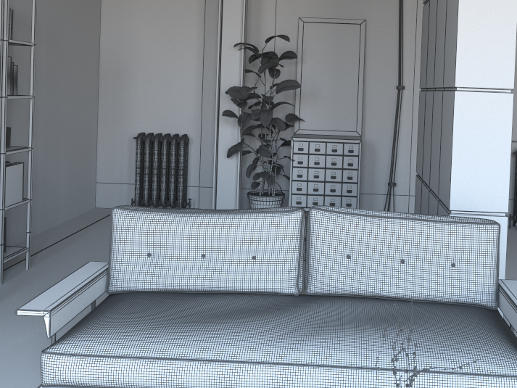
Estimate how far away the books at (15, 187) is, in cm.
502.5
